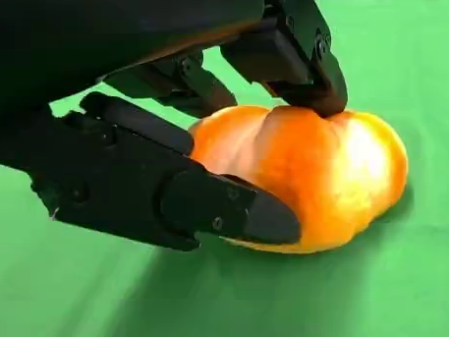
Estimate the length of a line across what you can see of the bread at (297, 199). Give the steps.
Physical size ≈ 5.3 cm
Edge pixels: (296, 254), (301, 108)
Size in pixels = √((301 − 296)² + (254 − 108)²) = 146 px
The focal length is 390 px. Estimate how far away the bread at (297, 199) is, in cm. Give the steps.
Depth = focal length × physical size / size in pixels = 390 × 5.3 / 146 = 14.2 cm
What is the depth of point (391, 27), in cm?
35.2
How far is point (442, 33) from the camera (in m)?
0.324
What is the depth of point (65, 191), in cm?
7.8
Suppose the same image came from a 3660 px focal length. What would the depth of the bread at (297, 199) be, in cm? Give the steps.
Depth = focal length × physical size / size in pixels = 3660 × 5.3 / 146 = 132.9 cm
